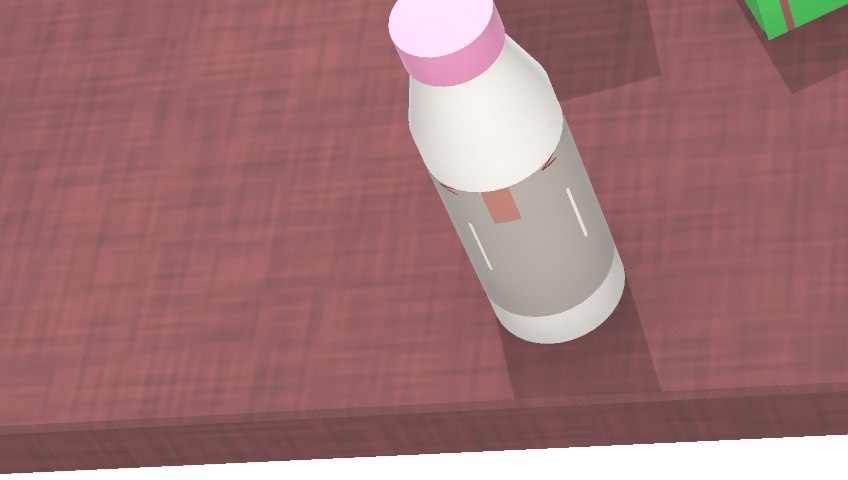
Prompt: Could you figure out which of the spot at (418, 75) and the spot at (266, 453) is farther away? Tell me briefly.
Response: The spot at (266, 453) is more distant.

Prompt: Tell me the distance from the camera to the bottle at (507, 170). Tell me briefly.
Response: I'd estimate 78.9 centimetres.

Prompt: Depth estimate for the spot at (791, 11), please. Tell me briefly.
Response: That's 89.5 centimetres.

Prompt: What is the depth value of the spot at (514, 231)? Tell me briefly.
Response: Approximately 81.0 centimetres.

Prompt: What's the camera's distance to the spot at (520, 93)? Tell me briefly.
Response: Around 77.9 centimetres.

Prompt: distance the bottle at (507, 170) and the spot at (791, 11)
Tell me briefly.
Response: About 15.2 centimetres apart.

